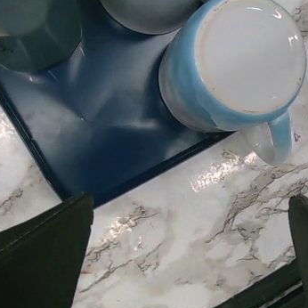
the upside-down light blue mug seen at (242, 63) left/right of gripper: right
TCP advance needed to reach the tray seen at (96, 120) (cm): 12
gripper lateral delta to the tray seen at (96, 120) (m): left: 0.08
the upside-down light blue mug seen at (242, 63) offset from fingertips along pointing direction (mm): 95
